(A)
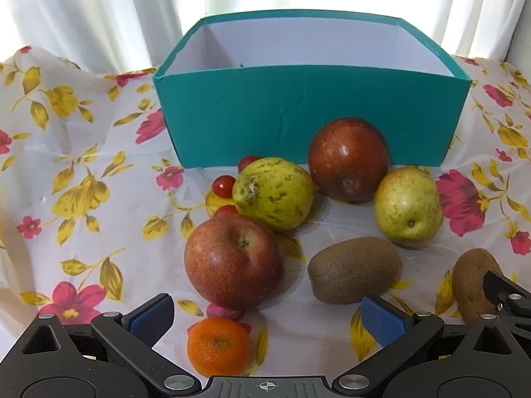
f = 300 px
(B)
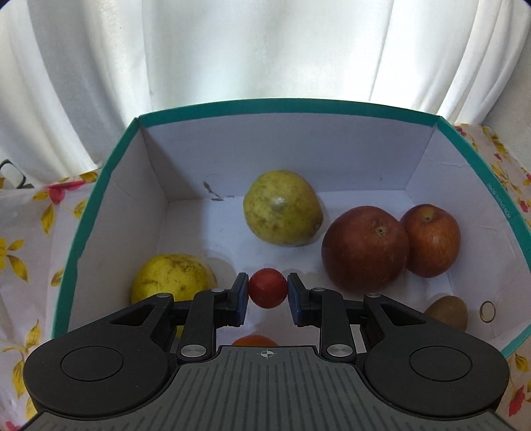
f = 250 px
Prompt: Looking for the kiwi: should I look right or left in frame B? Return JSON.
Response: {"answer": "right"}

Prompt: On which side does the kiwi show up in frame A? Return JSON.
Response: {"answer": "right"}

